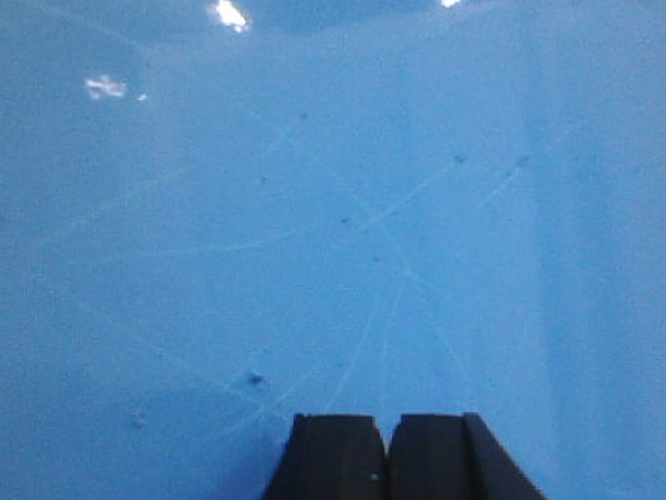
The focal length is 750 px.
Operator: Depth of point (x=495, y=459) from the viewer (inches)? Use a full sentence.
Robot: Point (x=495, y=459) appears at a camera distance of 3.8 in.
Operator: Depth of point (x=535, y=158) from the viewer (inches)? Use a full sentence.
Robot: Point (x=535, y=158) appears at a camera distance of 6.8 in.
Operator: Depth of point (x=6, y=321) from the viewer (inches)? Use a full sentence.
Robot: Point (x=6, y=321) appears at a camera distance of 4.2 in.
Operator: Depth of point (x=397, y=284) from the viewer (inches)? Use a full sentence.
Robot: Point (x=397, y=284) appears at a camera distance of 5.8 in.
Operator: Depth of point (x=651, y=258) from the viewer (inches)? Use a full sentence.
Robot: Point (x=651, y=258) appears at a camera distance of 7.9 in.
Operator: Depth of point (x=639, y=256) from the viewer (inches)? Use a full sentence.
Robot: Point (x=639, y=256) appears at a camera distance of 7.8 in.
